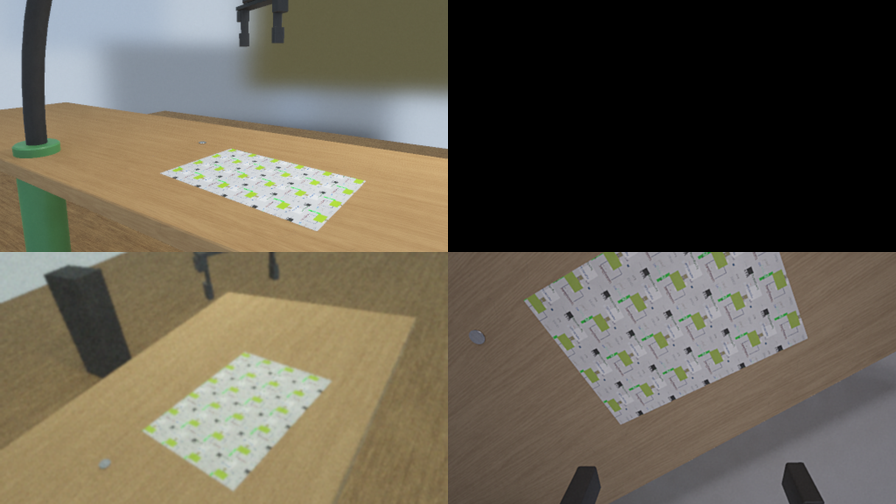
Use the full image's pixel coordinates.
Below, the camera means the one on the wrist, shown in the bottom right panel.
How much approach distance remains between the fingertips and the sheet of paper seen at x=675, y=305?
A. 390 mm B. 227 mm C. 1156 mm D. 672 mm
B
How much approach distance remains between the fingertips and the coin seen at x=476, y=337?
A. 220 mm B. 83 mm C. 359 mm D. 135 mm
A
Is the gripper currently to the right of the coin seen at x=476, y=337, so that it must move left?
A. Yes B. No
A
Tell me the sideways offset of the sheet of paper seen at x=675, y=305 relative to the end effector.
18 mm to the left
